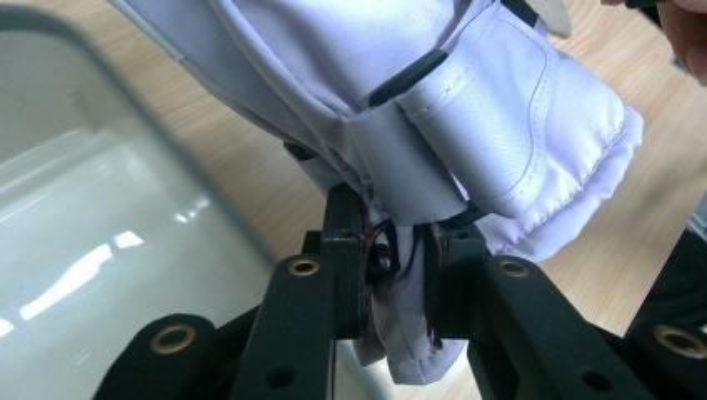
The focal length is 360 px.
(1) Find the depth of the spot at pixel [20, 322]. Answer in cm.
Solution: 19.3
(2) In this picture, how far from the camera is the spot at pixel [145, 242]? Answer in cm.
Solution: 22.2
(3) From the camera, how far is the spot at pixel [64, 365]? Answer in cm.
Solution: 19.0
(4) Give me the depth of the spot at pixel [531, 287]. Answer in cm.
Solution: 6.7
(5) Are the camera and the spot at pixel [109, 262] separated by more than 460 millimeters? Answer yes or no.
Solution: No.
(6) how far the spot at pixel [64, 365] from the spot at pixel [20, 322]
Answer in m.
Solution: 0.034
